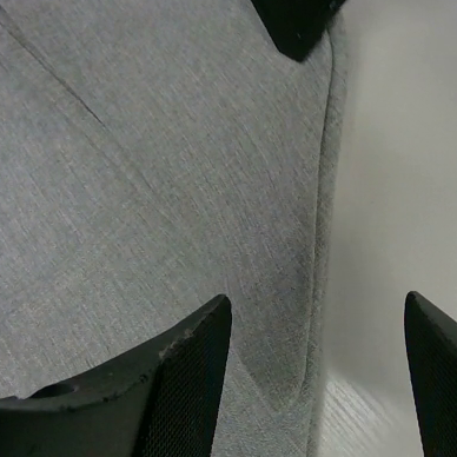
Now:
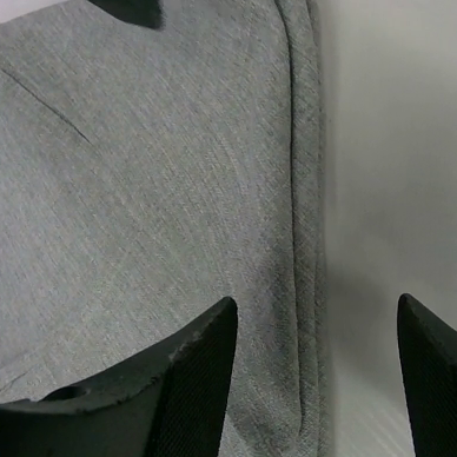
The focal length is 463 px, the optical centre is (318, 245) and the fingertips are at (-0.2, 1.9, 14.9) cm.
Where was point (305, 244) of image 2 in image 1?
[323, 224]
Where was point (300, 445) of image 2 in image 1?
[300, 397]
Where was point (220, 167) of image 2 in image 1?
[245, 154]
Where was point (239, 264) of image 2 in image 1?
[263, 237]
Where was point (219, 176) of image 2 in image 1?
[243, 162]
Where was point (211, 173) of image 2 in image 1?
[234, 159]
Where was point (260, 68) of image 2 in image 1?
[305, 78]
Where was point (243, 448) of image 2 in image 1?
[238, 406]
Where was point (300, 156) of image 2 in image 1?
[327, 153]
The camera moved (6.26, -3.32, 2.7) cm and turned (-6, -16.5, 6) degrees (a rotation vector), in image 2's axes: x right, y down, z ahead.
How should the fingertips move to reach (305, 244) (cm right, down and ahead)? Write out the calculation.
In image 1: (323, 224)
Lens distortion: small
Without the rotation = (323, 224) rotated by (6, 16.5, -6) degrees = (456, 165)
Disparity in x = 456 - 305 = 151 px
Pixels from centre = 456 - 318 = 138 px
Depth = (focal length · move right - pixels from centre · move ahead) / disparity = (463 · 6.26 - 138 · 2.7) / 151 = (2898.38 - 372.6) / 151 = 2525.78 / 151 = 16.7 cm
Right of the camera = (x - centre x) · depth / focal length = (305 - 318) · 16.7 / 463 = -0.5 cm
Down from the camera = (y - centre y) · depth / focal length = (244 - 245) · 16.7 / 463 = 0.0 cm
Offset = (right, down, depth) - fingertips = (-0.5, 0.0, 16.7) - (-0.2, 1.9, 14.9) = (-0.3, -1.9, 1.8) cm
If I closed now, would that point be between the fingertips? no
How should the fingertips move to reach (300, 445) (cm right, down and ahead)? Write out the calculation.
In image 1: (300, 397)
Lens distortion: small
Without the rotation = (300, 397) rotated by (6, 16.5, -6) degrees = (448, 343)
Disparity in x = 448 - 300 = 148 px
Pixels from centre = 448 - 318 = 130 px
Depth = (focal length · move right - pixels from centre · move ahead) / disparity = (463 · 6.26 - 130 · 2.7) / 148 = (2898.38 - 351) / 148 = 2547.38 / 148 = 17.2 cm
Right of the camera = (x - centre x) · depth / focal length = (300 - 318) · 17.2 / 463 = -0.7 cm
Down from the camera = (y - centre y) · depth / focal length = (445 - 245) · 17.2 / 463 = 7.4 cm
Offset = (right, down, depth) - fingertips = (-0.7, 7.4, 17.2) - (-0.2, 1.9, 14.9) = (-0.5, 5.5, 2.3) cm
If I closed now, would that point be between the fingertips? no
